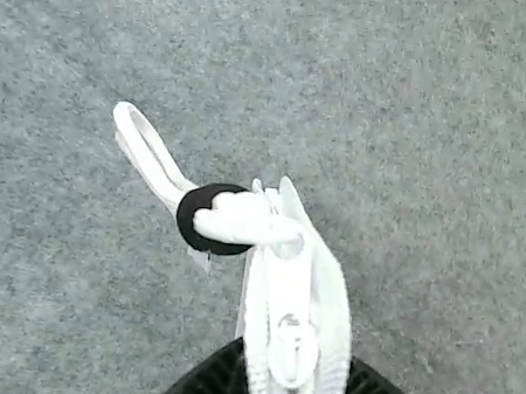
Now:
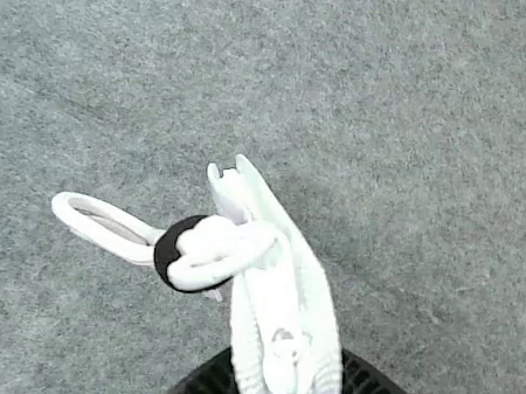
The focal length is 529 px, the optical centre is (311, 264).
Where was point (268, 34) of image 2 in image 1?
[318, 61]
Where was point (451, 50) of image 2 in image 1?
[490, 108]
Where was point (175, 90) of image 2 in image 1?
[220, 99]
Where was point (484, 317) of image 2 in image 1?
[476, 373]
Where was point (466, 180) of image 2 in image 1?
[482, 237]
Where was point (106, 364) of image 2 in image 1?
[103, 358]
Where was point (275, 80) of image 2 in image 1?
[317, 106]
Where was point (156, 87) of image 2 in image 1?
[201, 92]
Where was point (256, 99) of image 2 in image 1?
[296, 123]
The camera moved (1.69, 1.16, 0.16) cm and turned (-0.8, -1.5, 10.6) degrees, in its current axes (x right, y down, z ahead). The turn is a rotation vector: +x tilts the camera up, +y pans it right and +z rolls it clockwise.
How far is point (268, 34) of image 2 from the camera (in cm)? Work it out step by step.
Same point in image 1: (318, 61)
Lens distortion: small
Corrected for the turn = (318, 61) rotated by (0.8, 1.5, -10.6) degrees = (294, 53)
Shift in x = 294 − 268 = 26 px
Pixels from centre = 294 − 311 = -17 px
Depth = (focal length × move right − pixels from centre × move ahead) / shift = (529 × 1.69 − (-17) × 0.16) / 26 = (894.01 − (-2.72)) / 26 = 896.73 / 26 = 34.5 cm
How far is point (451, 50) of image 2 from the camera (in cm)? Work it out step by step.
Same point in image 1: (490, 108)
Lens distortion: small
Corrected for the turn = (490, 108) rotated by (0.8, 1.5, -10.6) degrees = (473, 67)
Shift in x = 473 − 451 = 22 px
Pixels from centre = 473 − 311 = 162 px
Depth = (focal length × move right − pixels from centre × move ahead) / shift = (529 × 1.69 − 162 × 0.16) / 22 = (894.01 − 25.92) / 22 = 868.09 / 22 = 39.5 cm
